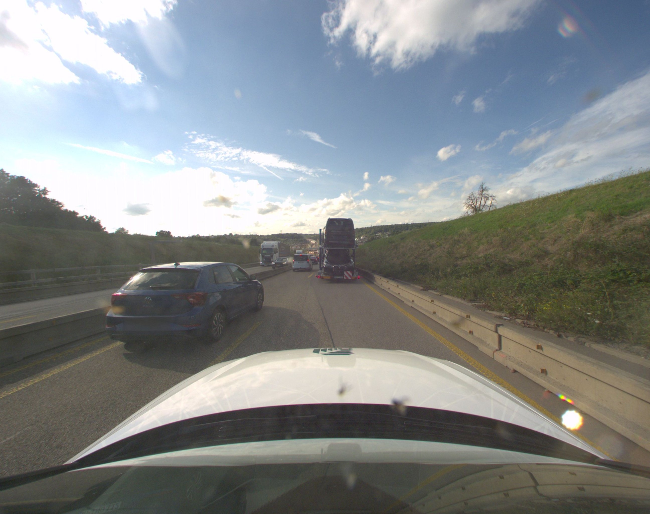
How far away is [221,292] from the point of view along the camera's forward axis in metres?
4.58

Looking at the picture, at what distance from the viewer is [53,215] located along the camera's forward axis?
207ft

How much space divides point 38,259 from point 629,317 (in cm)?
6249

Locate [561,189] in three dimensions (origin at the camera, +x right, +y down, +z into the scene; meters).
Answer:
(17.92, -5.06, 18.79)

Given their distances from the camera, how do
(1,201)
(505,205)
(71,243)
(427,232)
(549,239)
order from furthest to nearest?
(1,201)
(71,243)
(427,232)
(505,205)
(549,239)

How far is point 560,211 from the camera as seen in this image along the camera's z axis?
15.1 m

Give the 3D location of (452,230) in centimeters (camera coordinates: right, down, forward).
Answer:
(1399, -285, 2774)

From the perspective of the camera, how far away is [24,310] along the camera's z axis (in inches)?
288

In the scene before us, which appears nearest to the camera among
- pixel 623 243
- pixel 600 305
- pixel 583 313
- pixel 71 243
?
pixel 583 313

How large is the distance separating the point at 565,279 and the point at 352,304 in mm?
5668

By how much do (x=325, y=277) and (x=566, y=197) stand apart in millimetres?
17631

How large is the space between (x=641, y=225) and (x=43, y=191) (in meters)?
103

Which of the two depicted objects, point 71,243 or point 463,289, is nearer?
point 463,289

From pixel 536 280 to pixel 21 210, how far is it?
9602cm

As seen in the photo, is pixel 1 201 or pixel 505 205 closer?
pixel 505 205

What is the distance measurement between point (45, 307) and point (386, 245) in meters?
47.8

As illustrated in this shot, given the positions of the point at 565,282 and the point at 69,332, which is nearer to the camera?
the point at 69,332

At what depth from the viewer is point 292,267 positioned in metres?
29.5

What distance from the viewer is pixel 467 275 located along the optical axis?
9.43m

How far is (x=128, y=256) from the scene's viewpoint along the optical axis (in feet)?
189

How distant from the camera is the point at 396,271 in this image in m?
17.7

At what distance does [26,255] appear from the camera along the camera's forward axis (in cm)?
3734

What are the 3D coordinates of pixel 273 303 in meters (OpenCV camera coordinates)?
(-1.89, 1.58, 8.17)
